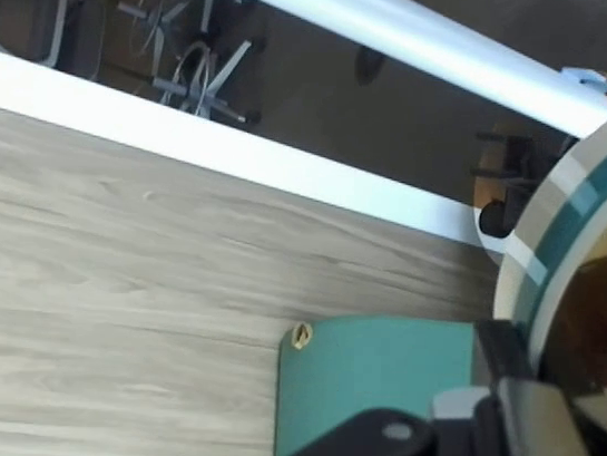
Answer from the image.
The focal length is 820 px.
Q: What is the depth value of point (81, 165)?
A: 144.3 centimeters.
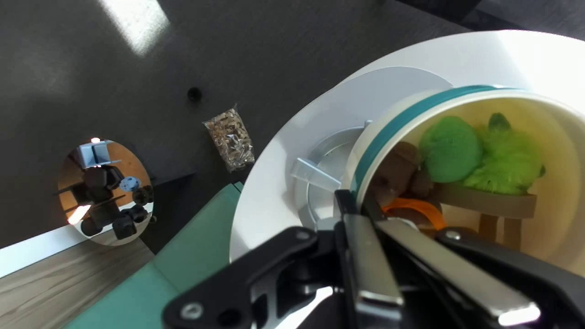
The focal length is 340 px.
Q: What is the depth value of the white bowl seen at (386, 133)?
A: 14.9 centimeters.
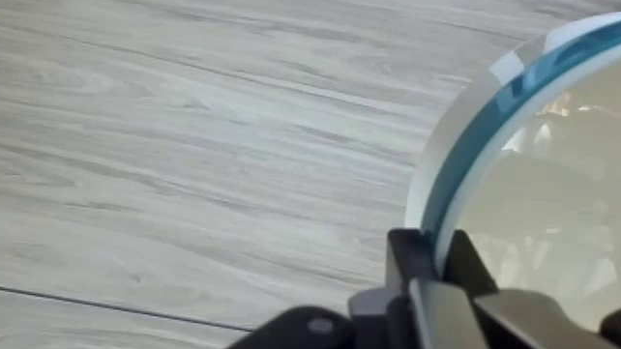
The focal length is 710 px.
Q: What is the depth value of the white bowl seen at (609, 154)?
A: 18.7 centimeters.
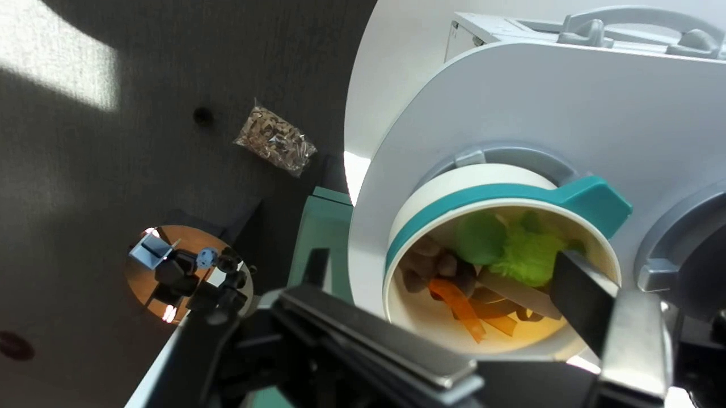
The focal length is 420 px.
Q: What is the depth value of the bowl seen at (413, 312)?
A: 26.9 centimeters.
